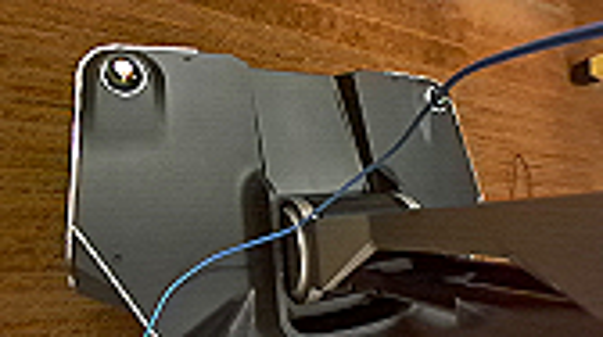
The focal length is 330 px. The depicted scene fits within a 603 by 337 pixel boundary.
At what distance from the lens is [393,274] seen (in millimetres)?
309

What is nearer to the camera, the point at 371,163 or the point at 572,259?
the point at 572,259

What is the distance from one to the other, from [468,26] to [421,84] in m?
0.524

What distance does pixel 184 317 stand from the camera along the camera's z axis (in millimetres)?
374

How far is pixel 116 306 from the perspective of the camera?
0.375 m

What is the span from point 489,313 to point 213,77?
42.5 cm

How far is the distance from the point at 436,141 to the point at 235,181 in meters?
0.411

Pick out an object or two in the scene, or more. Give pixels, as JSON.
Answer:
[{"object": "thin blue cable", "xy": [360, 173]}]

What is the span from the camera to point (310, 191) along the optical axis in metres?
0.503

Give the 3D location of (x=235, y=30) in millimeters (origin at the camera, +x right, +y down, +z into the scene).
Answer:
(-161, -336, 791)

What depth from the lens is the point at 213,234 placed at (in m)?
0.415

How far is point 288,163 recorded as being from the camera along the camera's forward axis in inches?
19.88

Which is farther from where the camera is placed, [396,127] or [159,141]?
[396,127]

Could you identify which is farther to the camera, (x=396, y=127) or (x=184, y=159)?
(x=396, y=127)

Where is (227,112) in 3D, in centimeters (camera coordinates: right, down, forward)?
(-10.3, -7.9, 45.9)

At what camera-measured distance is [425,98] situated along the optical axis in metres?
0.655

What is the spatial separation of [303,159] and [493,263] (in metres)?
0.312

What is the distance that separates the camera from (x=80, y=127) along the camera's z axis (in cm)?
39.5
